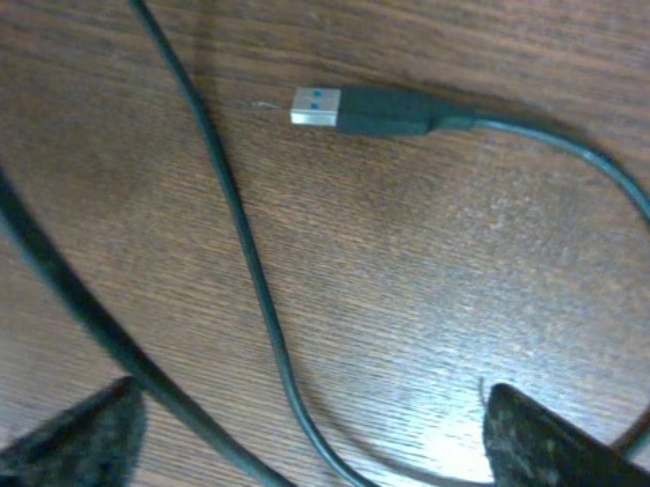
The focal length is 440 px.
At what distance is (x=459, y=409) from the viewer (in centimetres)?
14.8

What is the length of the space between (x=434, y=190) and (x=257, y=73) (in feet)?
0.211

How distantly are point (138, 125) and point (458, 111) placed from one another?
0.098 meters

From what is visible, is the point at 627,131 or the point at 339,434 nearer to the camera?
the point at 627,131

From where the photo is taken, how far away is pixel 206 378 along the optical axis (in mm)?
152

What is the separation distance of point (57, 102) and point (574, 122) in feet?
0.524

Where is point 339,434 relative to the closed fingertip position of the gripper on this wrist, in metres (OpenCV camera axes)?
(0.007, 0.032, 0.058)

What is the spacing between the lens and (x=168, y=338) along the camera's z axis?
15.0 cm

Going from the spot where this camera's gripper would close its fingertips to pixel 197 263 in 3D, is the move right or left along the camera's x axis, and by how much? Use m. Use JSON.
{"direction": "left", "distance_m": 0.041}

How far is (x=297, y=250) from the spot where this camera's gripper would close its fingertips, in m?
0.057

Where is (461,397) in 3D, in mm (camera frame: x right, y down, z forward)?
(45, 51, 147)

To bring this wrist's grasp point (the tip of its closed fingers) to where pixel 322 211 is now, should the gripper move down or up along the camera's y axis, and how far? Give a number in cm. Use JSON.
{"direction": "up", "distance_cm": 4.5}

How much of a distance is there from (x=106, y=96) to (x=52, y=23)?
1.07 inches

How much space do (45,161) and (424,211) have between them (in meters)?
0.124

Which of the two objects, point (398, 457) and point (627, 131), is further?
point (398, 457)

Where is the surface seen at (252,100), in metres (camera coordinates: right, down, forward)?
(-0.022, -0.044, 0.134)

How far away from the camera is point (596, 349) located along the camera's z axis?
14.1cm

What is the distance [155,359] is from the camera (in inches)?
5.98

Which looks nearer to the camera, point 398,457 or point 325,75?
point 325,75

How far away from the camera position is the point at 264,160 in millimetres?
137

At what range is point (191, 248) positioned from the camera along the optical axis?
0.144 m

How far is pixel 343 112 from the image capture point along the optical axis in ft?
0.395

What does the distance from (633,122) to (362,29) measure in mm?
84

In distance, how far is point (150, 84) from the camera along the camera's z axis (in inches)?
5.33

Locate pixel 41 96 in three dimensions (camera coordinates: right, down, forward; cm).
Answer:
(-9.1, -4.7, 13.8)
